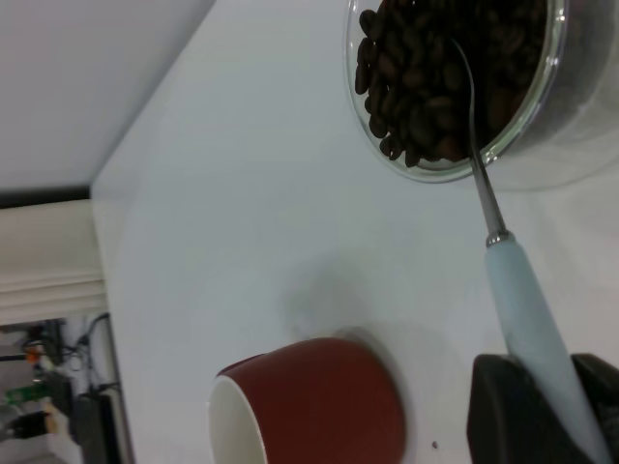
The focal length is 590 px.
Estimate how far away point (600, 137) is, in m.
0.22
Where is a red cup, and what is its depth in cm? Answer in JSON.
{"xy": [314, 401], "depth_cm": 30.1}
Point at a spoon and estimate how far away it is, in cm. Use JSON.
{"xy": [532, 335], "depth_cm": 12.1}
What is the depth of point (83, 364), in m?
1.51
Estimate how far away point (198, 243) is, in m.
0.56
